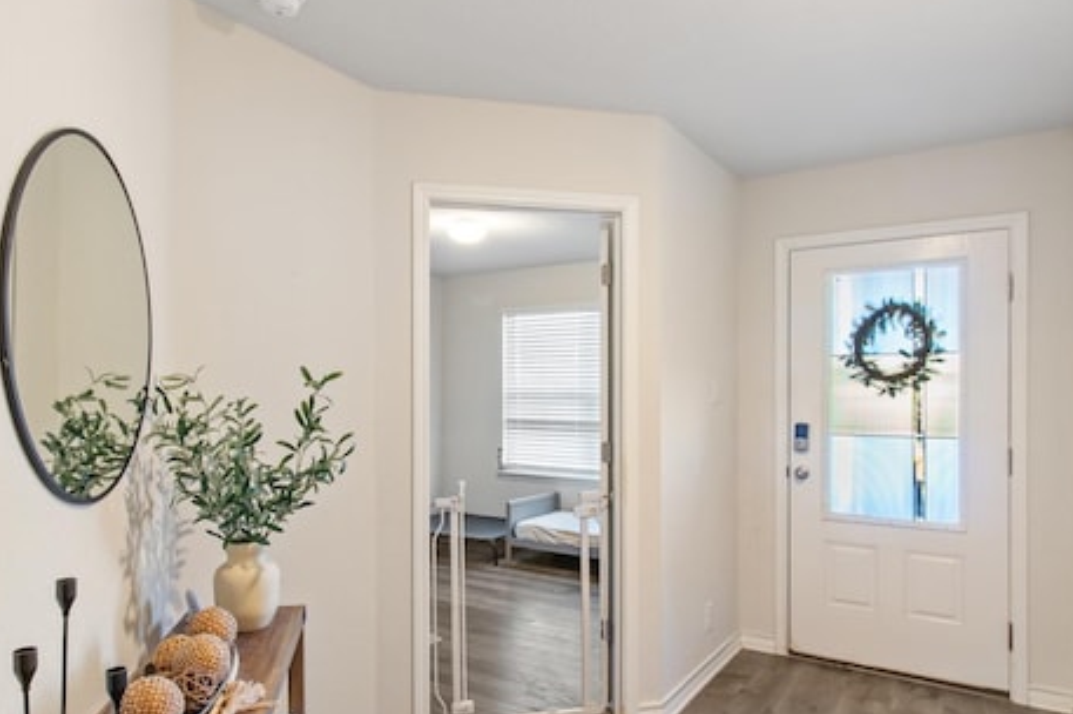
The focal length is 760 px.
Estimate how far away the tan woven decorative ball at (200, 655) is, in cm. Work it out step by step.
Edge pixels: (169, 659), (232, 659)
Physical size ~ 12.1 cm
Size in pixels = 232 - 169 = 63 px
Distance = focal length * physical size / size in pixels = 760 * 12.1 / 63 = 146.0 cm
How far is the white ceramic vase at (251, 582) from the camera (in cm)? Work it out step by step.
Edge pixels: (246, 543), (246, 632)
Physical size ~ 22.8 cm
Size in pixels = 632 - 543 = 89 px
Distance = focal length * physical size / size in pixels = 760 * 22.8 / 89 = 194.7 cm
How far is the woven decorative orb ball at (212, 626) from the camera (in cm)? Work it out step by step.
Edge pixels: (188, 616), (238, 628)
Physical size ~ 11.5 cm
Size in pixels = sqrt((238 - 188)**2 + (628 - 616)**2) = 51 px
Distance = focal length * physical size / size in pixels = 760 * 11.5 / 51 = 171.4 cm
